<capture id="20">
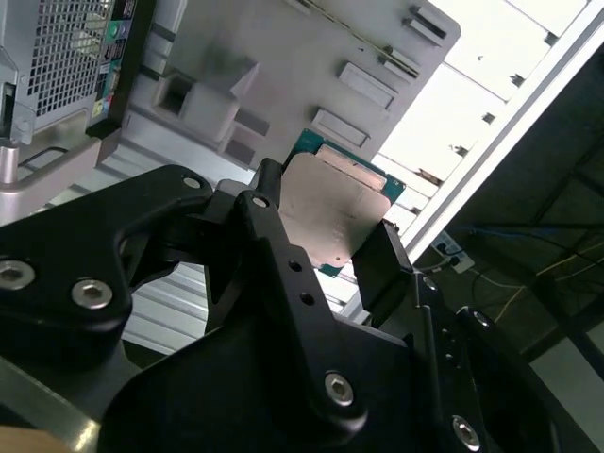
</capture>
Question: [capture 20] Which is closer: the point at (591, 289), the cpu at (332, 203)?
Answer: The cpu at (332, 203) is the nearer one.

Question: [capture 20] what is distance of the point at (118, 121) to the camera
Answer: About 0.360 m.

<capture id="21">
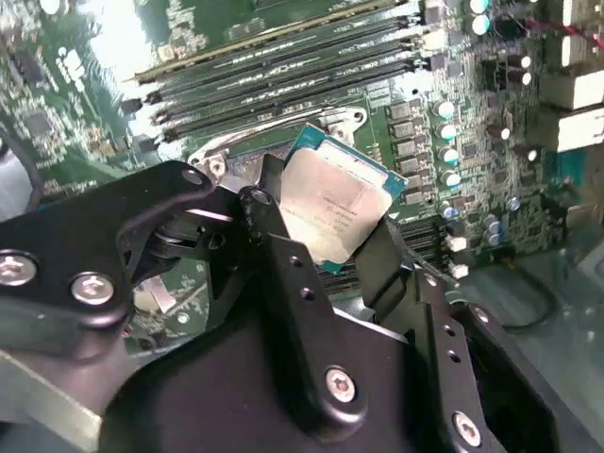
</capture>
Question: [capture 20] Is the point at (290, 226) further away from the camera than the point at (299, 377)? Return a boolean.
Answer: True

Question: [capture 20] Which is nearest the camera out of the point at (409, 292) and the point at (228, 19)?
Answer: The point at (409, 292) is in front.

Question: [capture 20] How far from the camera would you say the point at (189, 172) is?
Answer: 0.111 m, roughly.

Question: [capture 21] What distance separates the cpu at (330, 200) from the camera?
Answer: The cpu at (330, 200) sits about 0.143 m away.

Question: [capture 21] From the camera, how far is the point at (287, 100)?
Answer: It's roughly 0.198 m from the lens.

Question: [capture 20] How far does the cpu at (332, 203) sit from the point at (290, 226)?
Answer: It comes to 0.020 m.

